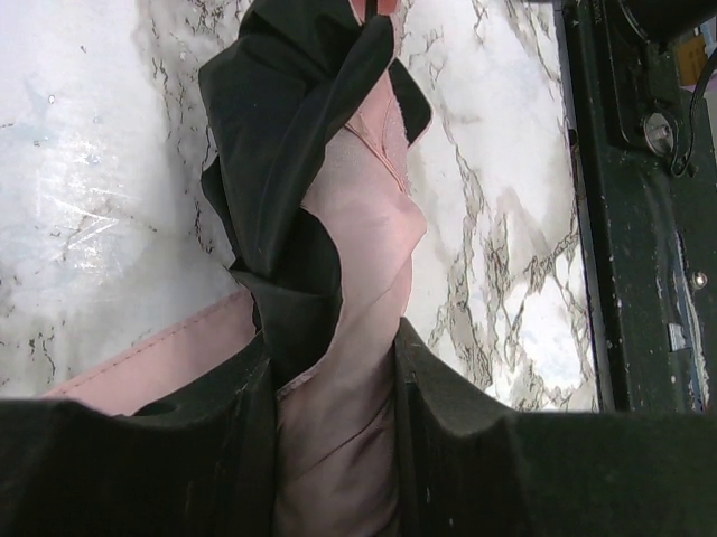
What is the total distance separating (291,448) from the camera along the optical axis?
0.355ft

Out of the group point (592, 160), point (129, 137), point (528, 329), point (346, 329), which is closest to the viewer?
point (346, 329)

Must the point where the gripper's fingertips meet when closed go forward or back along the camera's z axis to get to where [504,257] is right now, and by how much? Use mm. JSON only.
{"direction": "forward", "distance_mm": 64}

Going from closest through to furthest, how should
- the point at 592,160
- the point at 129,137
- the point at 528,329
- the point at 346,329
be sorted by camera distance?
the point at 346,329, the point at 129,137, the point at 528,329, the point at 592,160

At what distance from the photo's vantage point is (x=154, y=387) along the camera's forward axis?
13.9cm

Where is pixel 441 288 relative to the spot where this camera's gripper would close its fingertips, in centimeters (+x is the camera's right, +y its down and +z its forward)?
(4.2, -1.2, 4.5)

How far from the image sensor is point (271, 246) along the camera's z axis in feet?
0.36

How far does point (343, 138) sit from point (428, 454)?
0.271 ft

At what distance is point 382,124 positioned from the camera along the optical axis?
0.404ft

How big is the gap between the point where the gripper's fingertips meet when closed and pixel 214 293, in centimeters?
4.6

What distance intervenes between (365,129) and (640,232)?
223mm

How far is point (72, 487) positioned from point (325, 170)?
8.9 centimetres

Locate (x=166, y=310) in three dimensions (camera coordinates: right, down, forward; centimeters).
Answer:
(-6.4, 1.2, 14.4)

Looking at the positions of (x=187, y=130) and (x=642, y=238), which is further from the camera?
(x=642, y=238)

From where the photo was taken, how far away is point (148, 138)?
0.15m

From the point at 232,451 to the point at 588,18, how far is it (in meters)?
0.32

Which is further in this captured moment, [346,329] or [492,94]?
[492,94]

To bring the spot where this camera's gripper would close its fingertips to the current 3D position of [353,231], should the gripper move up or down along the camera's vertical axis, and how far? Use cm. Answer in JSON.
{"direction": "up", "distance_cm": 3.0}

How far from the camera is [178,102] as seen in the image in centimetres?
15.5

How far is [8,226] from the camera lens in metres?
0.13

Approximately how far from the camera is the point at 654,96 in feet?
0.92

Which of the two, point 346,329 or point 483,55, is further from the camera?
point 483,55

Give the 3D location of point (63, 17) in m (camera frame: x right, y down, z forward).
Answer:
(-0.098, -0.084, 0.143)

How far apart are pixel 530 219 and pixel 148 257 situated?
0.584ft

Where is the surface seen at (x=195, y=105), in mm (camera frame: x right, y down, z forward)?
(-60, -61, 158)

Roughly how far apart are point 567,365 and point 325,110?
181 millimetres

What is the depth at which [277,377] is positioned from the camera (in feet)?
0.36
